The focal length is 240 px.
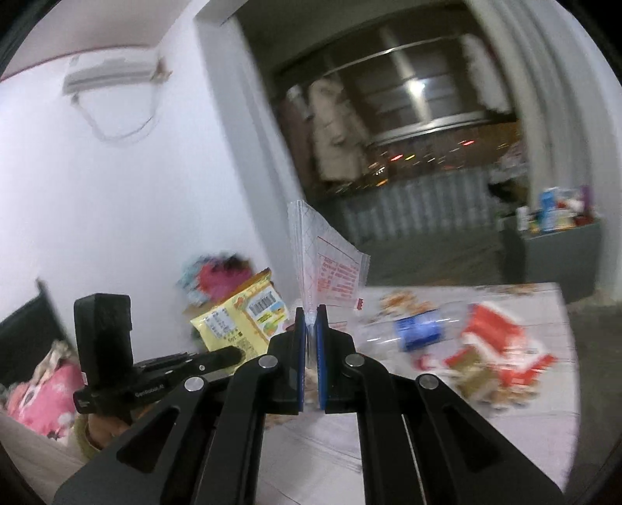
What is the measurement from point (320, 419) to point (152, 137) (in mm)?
1898

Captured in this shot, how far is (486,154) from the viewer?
1.618 meters

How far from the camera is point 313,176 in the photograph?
205.8cm

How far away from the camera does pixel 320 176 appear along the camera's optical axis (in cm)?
200.1

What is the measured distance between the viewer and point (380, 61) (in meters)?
1.822

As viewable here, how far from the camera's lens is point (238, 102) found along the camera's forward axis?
1304 mm

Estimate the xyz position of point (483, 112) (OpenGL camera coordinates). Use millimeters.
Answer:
(1657, 1378, -1496)

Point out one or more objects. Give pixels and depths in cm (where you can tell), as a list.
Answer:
- grey cabinet (552, 256)
- blue label (418, 330): 37.1 cm

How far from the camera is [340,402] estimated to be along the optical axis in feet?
0.205

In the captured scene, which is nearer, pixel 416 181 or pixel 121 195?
pixel 121 195

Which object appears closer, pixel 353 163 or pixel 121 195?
pixel 121 195

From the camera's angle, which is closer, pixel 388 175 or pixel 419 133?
pixel 419 133

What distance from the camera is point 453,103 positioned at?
1.649 metres

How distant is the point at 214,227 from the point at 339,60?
2271 mm

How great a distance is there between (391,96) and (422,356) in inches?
98.95

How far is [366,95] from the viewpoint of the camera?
2076 mm

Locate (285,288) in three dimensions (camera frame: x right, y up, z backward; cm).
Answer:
(-15.3, -20.6, -158.7)

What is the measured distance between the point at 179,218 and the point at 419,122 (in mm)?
2333
